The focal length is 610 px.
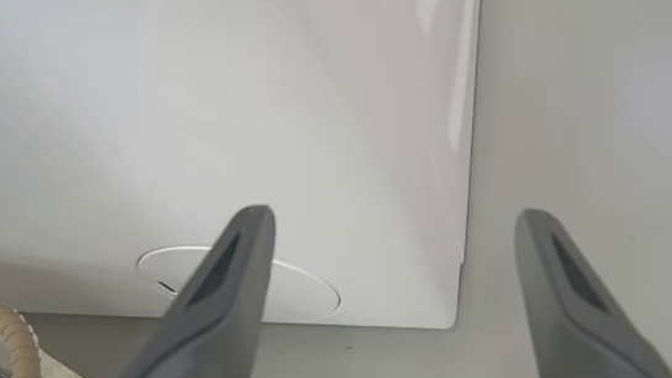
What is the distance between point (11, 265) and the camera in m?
0.35

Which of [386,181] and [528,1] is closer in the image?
[386,181]

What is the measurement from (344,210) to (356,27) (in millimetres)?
78

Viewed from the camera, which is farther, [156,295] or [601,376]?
[156,295]

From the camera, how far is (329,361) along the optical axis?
38.0cm

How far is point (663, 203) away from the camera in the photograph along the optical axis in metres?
0.36

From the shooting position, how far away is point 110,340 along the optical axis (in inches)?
16.92

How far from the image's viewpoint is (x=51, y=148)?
22.4cm

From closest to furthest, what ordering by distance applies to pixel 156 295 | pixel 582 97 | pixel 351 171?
pixel 351 171 → pixel 156 295 → pixel 582 97

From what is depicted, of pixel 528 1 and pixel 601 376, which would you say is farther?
pixel 528 1

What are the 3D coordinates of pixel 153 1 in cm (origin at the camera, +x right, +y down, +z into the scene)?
(-4.5, -4.6, 15.0)

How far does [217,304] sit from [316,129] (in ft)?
0.36

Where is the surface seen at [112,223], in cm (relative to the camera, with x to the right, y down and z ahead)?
(-9.6, 1.5, 27.5)

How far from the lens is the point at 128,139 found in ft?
0.69

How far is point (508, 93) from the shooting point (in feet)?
1.44

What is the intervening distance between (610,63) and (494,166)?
11.9 cm

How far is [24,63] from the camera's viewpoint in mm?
183

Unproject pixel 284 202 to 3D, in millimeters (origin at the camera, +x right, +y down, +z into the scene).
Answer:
(-19, 5, 232)

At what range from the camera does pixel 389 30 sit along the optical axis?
20.9cm

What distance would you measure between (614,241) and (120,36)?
30.4 cm

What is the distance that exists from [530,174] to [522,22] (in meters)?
0.14

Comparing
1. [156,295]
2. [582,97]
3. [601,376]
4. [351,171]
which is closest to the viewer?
[601,376]

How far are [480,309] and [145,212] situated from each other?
0.20 meters
